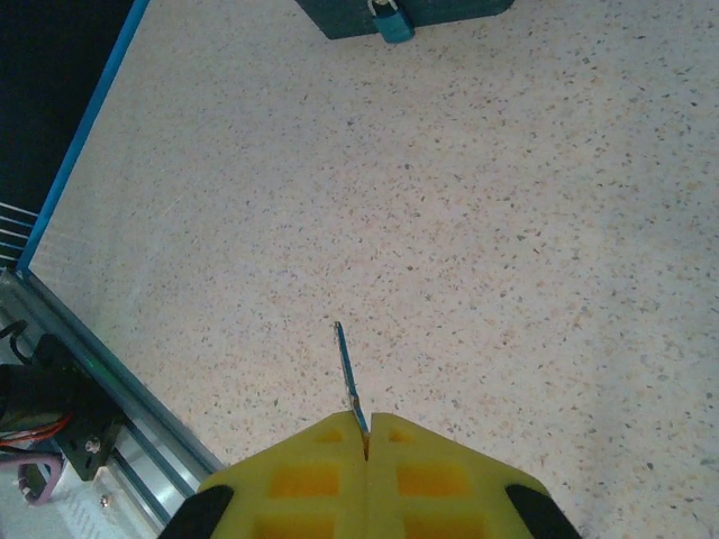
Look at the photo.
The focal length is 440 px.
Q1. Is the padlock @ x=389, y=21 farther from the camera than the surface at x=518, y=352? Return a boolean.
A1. true

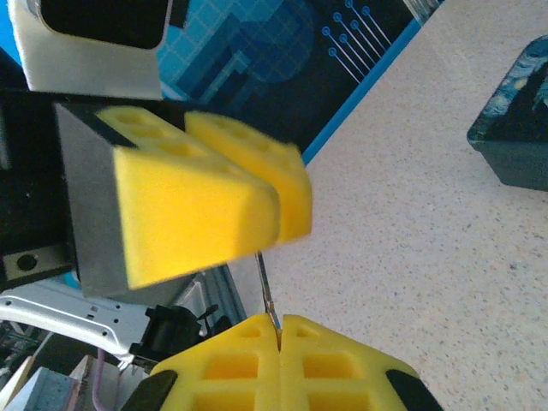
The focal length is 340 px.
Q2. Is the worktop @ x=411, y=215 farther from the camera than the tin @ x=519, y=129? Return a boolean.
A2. true

